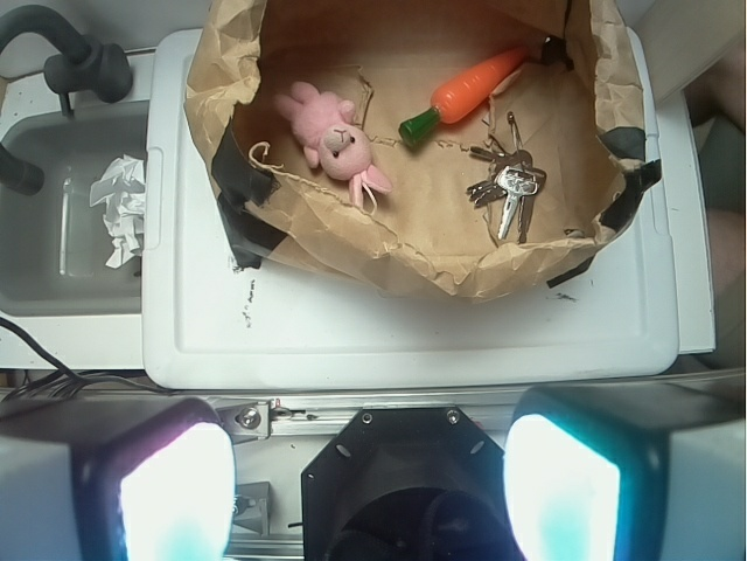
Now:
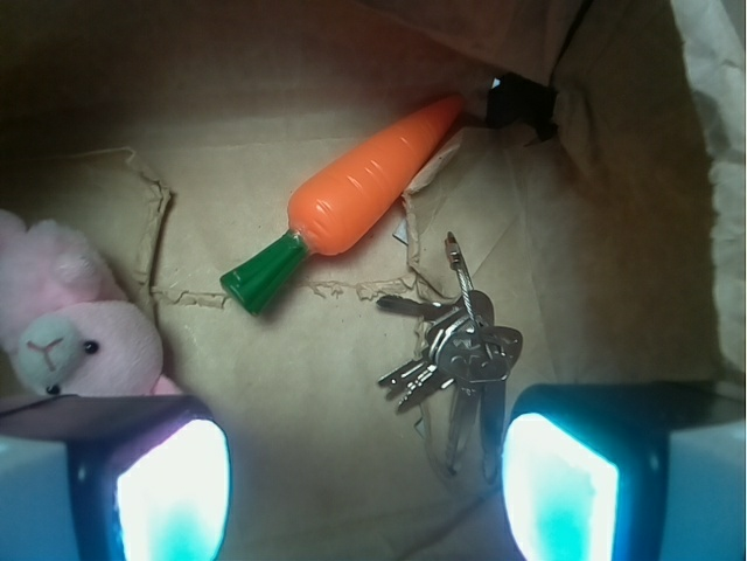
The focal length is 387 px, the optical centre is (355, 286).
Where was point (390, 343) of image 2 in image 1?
[474, 173]
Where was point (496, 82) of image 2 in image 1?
[548, 39]
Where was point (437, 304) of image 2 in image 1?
[501, 154]
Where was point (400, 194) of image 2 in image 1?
[488, 95]
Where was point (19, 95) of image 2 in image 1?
[304, 34]
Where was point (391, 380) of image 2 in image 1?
[473, 189]
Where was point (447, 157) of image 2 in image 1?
[514, 77]
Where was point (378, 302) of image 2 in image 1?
[470, 150]
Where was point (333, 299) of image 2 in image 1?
[447, 149]
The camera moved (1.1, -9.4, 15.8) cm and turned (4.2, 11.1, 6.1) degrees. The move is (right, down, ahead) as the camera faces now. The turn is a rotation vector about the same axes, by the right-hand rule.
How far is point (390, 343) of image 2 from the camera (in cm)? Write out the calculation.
Same point in image 1: (474, 173)
Lens distortion: small
Without the rotation = (474, 173) rotated by (-4.2, -11.1, -6.1) degrees = (384, 199)
Parallax in y = 199 - 343 = -144 px
Pixels from centre = 199 - 286 = -87 px
Depth = (focal length * move down - pixels from centre * move ahead) / parallax = (387 * (-9.4) - (-87) * 15.8) / (-144) = (-3637.8 - (-1374.6)) / (-144) = -2263.2 / (-144) = 15.7 cm
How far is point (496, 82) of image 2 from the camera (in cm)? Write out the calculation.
Same point in image 1: (548, 39)
Lens distortion: too large to triangulate
Estimated depth: about 16.1 cm
